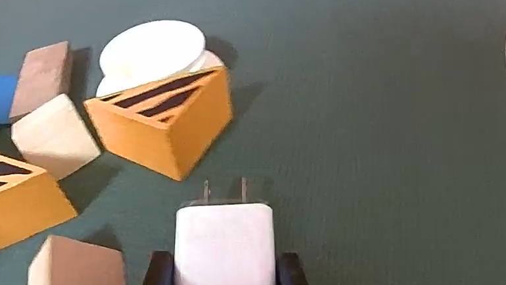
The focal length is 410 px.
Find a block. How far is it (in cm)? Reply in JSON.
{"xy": [161, 126], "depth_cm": 13.9}
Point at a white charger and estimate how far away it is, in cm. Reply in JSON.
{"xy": [223, 242], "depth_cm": 11.4}
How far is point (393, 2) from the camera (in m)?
0.244
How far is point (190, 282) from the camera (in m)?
0.108
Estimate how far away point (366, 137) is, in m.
0.166
